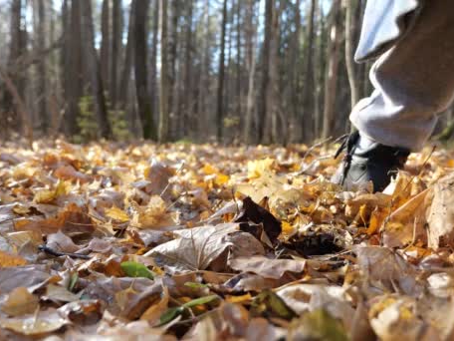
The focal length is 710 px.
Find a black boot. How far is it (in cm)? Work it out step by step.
Pixel: (367, 164)
Endpoints: (337, 170), (407, 158)
Size in pixels = √((407 − 337)² + (170 − 158)²) = 71 px
Actual size ≈ 12.9 cm
Depth = focal length × actual size / size in pixels = 710 × 12.9 / 71 = 129.0 cm
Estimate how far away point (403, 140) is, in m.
1.25
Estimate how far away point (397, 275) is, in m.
0.90
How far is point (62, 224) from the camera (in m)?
1.19
